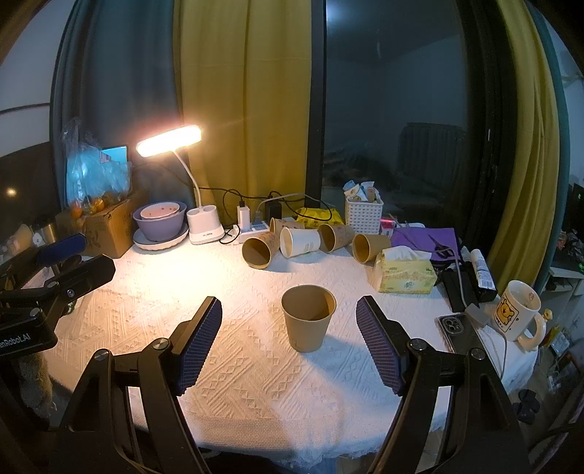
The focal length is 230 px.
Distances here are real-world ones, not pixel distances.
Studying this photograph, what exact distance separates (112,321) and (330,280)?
17.48 inches

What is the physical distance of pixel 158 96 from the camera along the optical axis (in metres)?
0.476

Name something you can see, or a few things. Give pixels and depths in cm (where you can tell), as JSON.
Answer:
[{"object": "white tablecloth", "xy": [256, 368], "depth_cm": 27.0}, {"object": "tissue box", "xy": [405, 274], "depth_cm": 38.3}, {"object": "brown paper cup", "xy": [308, 317]}, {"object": "lit desk lamp", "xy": [170, 140], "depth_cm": 39.4}]

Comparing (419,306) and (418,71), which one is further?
(418,71)

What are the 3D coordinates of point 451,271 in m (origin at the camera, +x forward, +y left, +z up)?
(0.386, -0.349, -0.071)

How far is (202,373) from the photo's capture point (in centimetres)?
25.3

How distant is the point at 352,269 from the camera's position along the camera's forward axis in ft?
1.596

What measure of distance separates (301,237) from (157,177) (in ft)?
1.596

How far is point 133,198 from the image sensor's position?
0.536m

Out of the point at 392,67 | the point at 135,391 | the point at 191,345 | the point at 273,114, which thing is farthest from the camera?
the point at 392,67

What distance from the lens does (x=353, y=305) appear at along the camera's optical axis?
0.383m

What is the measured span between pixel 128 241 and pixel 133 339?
347 millimetres

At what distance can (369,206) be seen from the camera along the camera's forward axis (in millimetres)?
557

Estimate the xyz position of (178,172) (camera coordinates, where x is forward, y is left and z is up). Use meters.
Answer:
(0.572, 0.319, 0.190)

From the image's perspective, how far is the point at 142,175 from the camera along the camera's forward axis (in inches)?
23.31

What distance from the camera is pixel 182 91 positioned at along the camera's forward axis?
1.389 ft

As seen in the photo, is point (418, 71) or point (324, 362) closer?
point (324, 362)

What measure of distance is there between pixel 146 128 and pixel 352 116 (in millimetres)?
645
